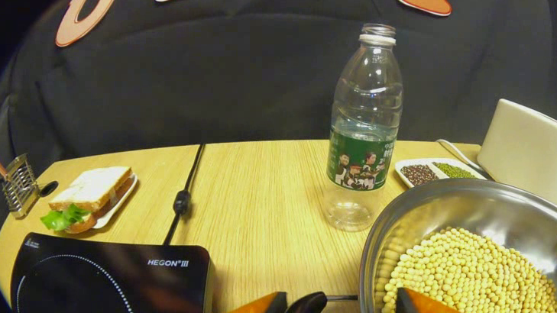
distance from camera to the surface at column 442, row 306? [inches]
3 inches
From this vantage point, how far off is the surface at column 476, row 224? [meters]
0.18 meters
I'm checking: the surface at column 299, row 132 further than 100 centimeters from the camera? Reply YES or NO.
NO
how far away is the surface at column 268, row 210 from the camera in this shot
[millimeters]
281 millimeters
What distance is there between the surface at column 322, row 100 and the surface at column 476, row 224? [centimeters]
39 centimeters
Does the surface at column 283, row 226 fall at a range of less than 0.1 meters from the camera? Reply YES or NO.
NO
